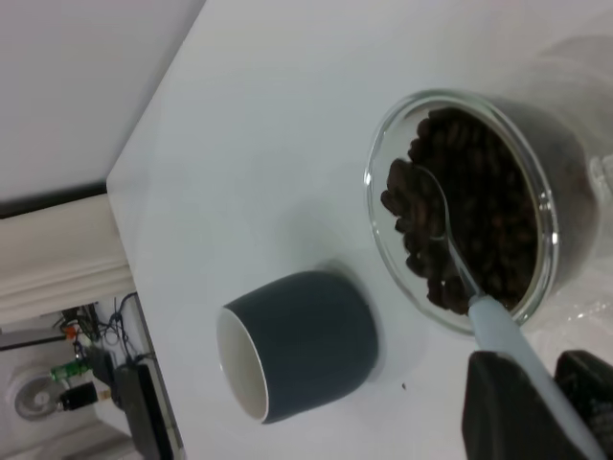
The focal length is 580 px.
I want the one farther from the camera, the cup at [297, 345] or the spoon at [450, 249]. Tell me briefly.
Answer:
The cup.
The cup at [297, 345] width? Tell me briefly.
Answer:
11.1 cm wide.
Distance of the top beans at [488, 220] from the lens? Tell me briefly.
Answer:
Approximately 19.8 cm.
